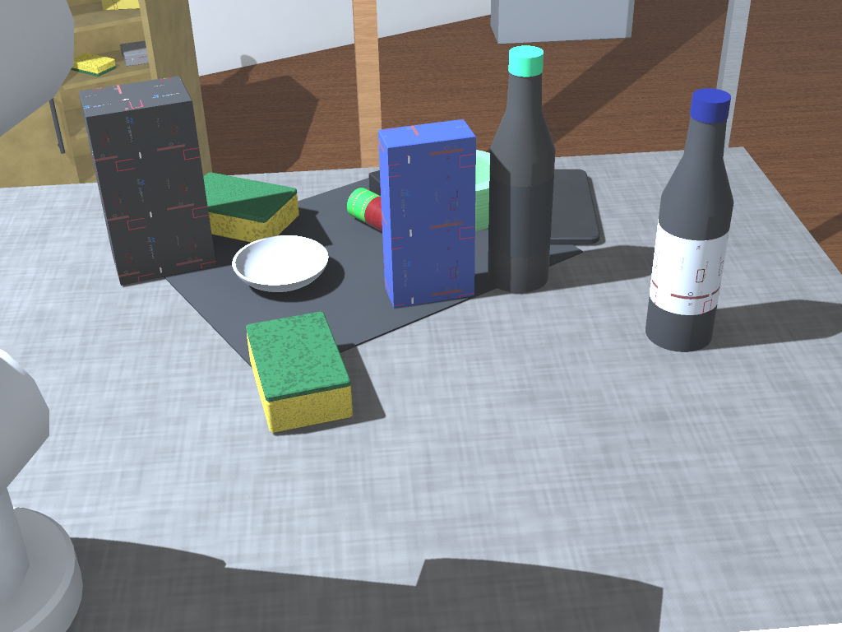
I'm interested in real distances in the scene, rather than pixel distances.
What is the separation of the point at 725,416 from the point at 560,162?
0.482 meters

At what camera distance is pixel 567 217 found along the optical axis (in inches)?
45.52

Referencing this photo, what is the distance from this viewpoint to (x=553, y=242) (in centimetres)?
112.4

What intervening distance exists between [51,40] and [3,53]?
3.8 cm

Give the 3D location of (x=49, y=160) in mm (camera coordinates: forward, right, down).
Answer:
(2723, -932, -389)

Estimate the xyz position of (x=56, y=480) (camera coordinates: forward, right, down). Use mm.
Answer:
(847, -285, 128)

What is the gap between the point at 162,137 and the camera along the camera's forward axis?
1.009 metres

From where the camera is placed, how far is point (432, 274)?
1022 millimetres

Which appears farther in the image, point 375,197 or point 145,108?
point 375,197

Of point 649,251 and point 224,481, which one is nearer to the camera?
point 224,481

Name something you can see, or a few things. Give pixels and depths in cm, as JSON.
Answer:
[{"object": "sponge", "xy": [248, 207], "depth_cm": 113.4}]

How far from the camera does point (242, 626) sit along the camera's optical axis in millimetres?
724

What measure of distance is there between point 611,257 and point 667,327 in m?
0.163

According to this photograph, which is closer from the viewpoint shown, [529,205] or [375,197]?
[529,205]

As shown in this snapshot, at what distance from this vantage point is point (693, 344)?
0.966 meters

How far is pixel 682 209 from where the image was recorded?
89.7 cm

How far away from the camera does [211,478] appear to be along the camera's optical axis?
84.5 cm

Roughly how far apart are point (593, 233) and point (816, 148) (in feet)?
7.760
